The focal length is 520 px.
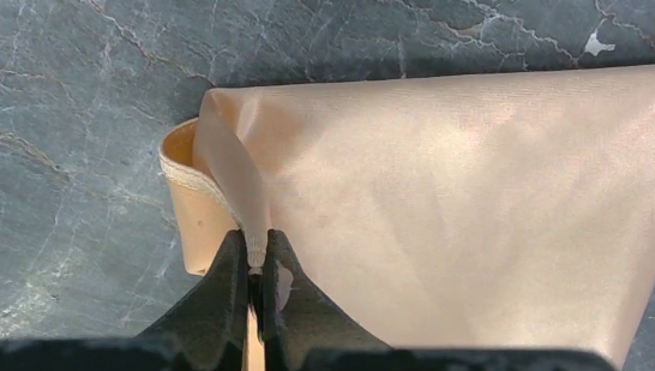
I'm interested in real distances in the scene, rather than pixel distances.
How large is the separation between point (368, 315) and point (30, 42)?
0.171 m

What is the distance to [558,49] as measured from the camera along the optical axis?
184 millimetres

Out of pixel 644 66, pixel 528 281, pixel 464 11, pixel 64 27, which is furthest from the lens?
pixel 528 281

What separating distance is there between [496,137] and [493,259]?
0.058 metres

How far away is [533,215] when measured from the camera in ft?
0.714

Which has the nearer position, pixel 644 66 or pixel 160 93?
pixel 160 93

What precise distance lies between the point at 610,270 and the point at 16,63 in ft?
0.811

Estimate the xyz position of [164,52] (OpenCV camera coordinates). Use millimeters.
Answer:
(-51, -42, 158)

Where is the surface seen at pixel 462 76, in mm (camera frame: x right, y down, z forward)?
(45, -37, 181)

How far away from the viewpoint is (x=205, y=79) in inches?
6.48

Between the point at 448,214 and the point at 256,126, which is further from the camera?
the point at 448,214

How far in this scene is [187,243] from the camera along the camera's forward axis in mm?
183

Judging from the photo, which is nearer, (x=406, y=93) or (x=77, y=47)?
(x=77, y=47)

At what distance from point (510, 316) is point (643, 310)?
65mm

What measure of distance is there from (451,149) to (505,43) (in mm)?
40

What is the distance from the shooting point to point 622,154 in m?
0.208

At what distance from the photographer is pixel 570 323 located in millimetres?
254

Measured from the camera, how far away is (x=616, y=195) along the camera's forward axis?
218mm

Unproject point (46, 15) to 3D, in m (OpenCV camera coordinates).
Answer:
(-0.084, -0.051, 0.145)

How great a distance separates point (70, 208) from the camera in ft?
0.587

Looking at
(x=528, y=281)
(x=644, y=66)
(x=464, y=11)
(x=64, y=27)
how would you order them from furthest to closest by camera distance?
(x=528, y=281) → (x=644, y=66) → (x=464, y=11) → (x=64, y=27)

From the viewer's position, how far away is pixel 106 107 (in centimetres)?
16.3
